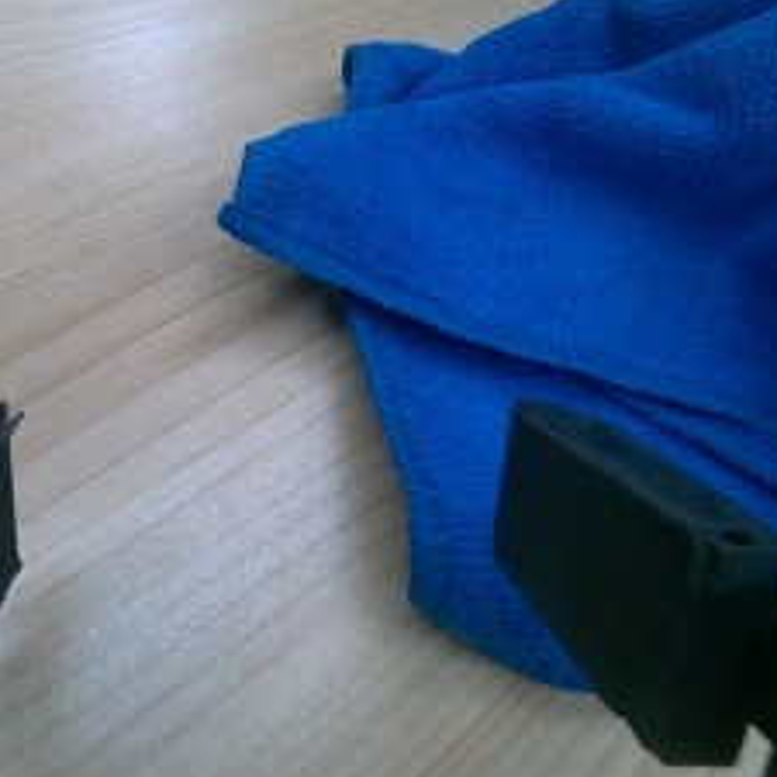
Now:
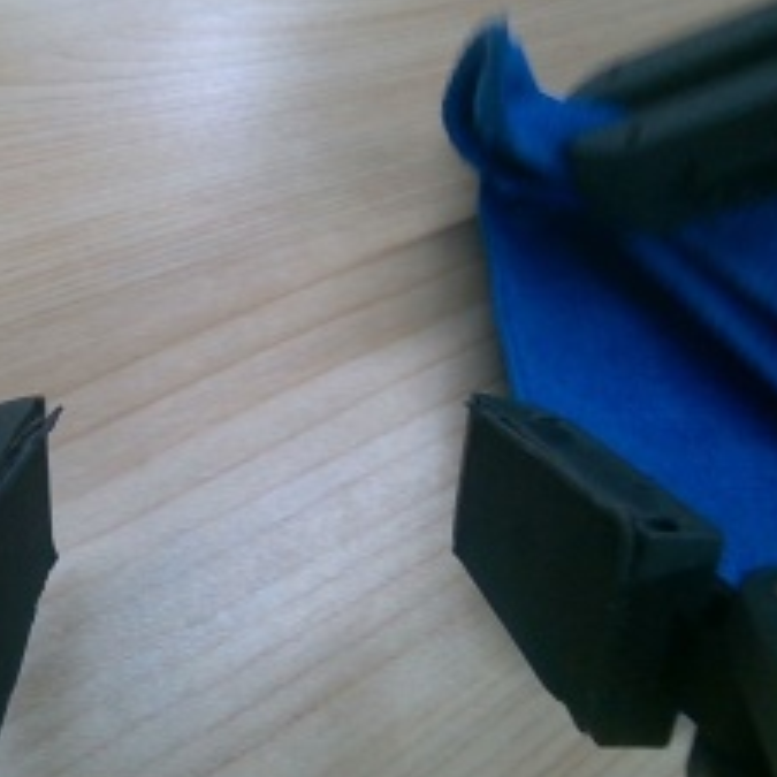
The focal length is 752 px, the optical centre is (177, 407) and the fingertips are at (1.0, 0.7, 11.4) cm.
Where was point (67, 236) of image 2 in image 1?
out of view
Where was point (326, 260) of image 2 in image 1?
[198, 239]
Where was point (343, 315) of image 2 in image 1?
[215, 296]
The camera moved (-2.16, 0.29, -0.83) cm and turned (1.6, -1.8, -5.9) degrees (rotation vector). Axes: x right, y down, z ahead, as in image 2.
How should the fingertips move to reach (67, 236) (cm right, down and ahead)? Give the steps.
Same point in image 1: out of view, so can't triangulate
Estimated depth ≈ 17.4 cm
Right of the camera = (x − centre x) × depth ÷ focal length = (67 − 177) × 17.4 ÷ 752 = -2.5 cm
Down from the camera = (y − centre y) × depth ÷ focal length = (236 − 407) × 17.4 ÷ 752 = -4.0 cm
From the fingertips = (right, down, depth) − fingertips = (-2.5, -4.0, 17.4) − (1.0, 0.7, 11.4) = (-3.5, -4.7, 6.0) cm
Would the fingertips close on that exact spot? no
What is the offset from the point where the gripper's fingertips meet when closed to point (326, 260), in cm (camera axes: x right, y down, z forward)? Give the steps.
Same point in image 1: (198, 239)
Lens distortion: small
Corrected for the turn = (198, 239) rotated by (-1.6, 1.8, 5.9) degrees = (237, 265)
Parallax in x = 237 − 326 = -89 px
Pixels from centre = 237 − 177 = 60 px
Depth = (focal length × move right − pixels from centre × move ahead) ÷ parallax = (752 × (-2.16) − 60 × (-0.83)) ÷ (-89) = (-1624.32 − (-49.8)) ÷ (-89) = -1574.52 ÷ (-89) = 17.7 cm
Right of the camera = (x − centre x) × depth ÷ focal length = (326 − 177) × 17.7 ÷ 752 = 3.5 cm
Down from the camera = (y − centre y) × depth ÷ focal length = (260 − 407) × 17.7 ÷ 752 = -3.5 cm
From the fingertips = (right, down, depth) − fingertips = (3.5, -3.5, 17.7) − (1.0, 0.7, 11.4) = (2.5, -4.2, 6.3) cm
Would the fingertips close on that exact spot? no
